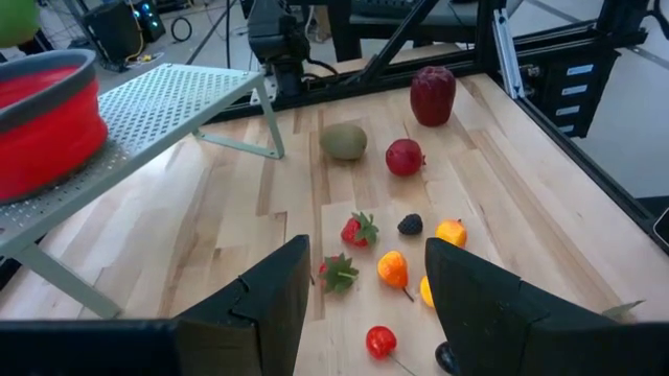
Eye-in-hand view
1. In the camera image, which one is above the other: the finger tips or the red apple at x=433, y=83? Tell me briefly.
In the camera image, the red apple at x=433, y=83 is above the finger tips.
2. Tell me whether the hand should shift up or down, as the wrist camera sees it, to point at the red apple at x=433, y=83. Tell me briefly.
Direction: up.
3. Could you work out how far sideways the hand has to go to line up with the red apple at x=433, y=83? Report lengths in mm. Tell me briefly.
My estimate is 123 millimetres to the right.
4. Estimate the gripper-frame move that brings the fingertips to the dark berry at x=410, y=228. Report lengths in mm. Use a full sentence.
Move 67 millimetres to the right, 106 millimetres down and 231 millimetres forward.
